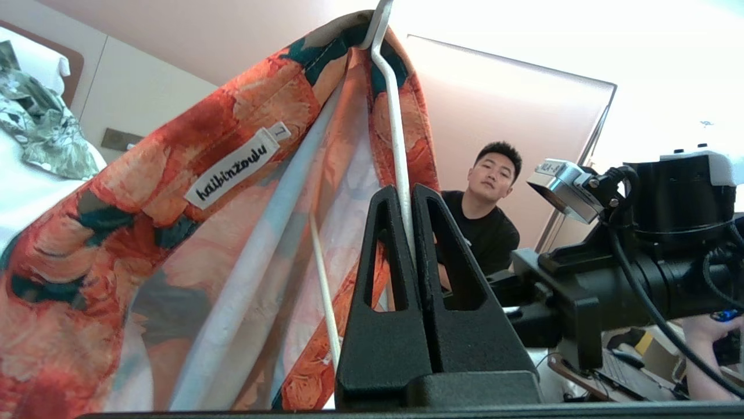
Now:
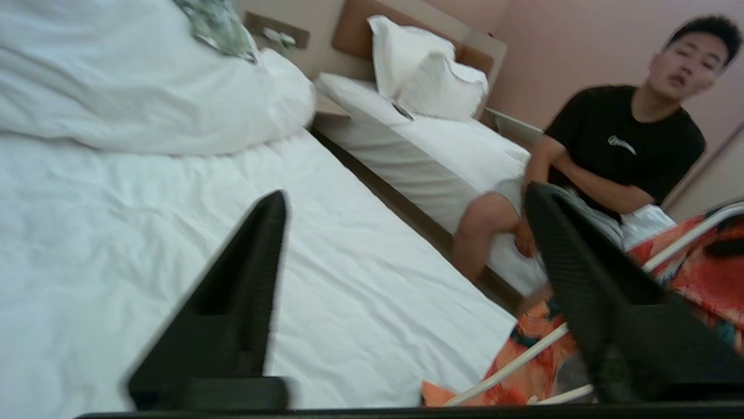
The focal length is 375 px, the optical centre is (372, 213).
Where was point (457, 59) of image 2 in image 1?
hidden
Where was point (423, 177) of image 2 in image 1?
hidden
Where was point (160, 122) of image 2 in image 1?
out of view
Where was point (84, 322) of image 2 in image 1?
out of view
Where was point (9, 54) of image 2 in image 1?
out of view
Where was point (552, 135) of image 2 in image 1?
hidden
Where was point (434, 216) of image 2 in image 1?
hidden
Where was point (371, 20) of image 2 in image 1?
hidden
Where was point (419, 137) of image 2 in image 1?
hidden
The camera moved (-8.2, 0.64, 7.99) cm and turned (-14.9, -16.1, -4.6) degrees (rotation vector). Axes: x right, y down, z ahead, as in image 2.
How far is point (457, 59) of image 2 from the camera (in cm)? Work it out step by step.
In image 1: hidden, so can't triangulate
Depth by eye ≈ 251.9 cm
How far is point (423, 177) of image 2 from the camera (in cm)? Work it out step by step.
In image 1: hidden, so can't triangulate
Depth by eye ≈ 154.2 cm
